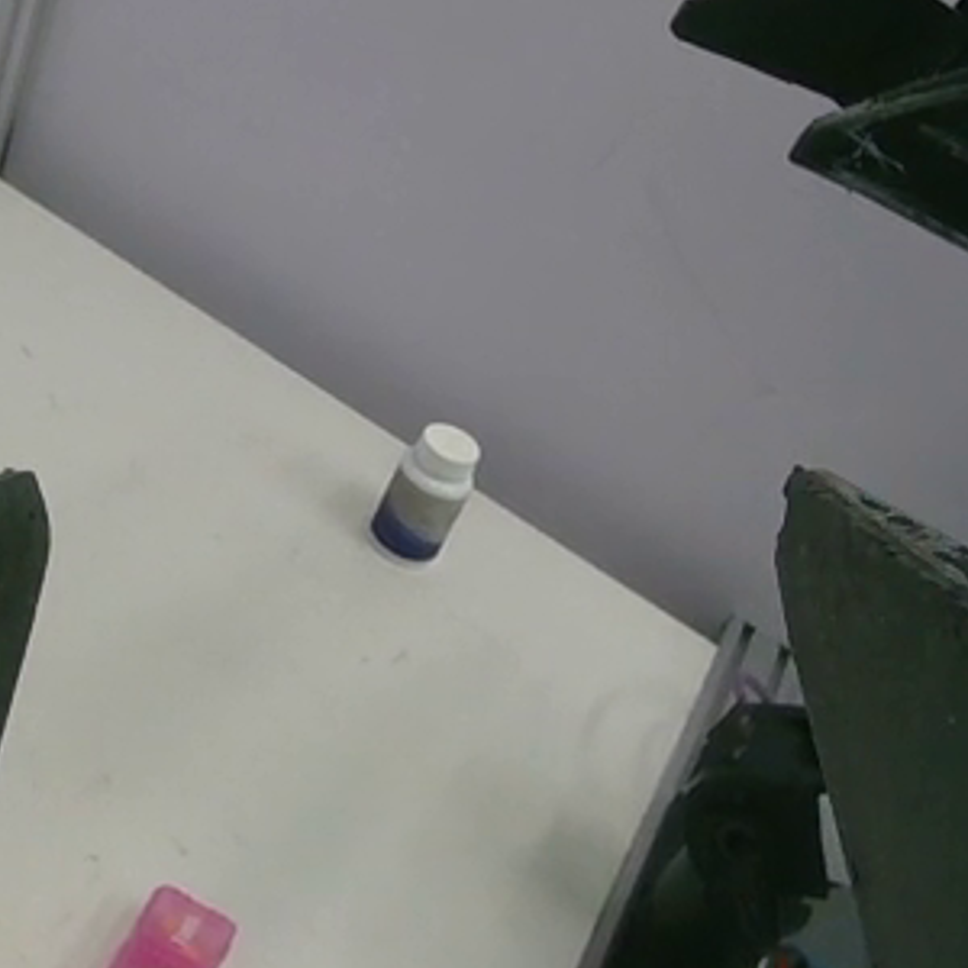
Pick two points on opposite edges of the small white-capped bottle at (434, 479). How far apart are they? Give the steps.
Actual size ≈ 9.4 cm
Edges: (395, 554), (461, 429)
Size in the image = √((461 - 395)² + (554 - 429)²) = 141 px
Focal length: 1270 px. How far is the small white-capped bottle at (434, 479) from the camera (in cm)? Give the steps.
Depth = focal length × actual size / size in the image = 1270 × 9.4 / 141 = 84.7 cm
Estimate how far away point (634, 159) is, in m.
0.87
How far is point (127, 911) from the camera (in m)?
0.56
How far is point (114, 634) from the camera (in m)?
0.69
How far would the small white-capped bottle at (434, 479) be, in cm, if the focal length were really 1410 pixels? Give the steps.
Depth = focal length × actual size / size in the image = 1410 × 9.4 / 141 = 94.0 cm
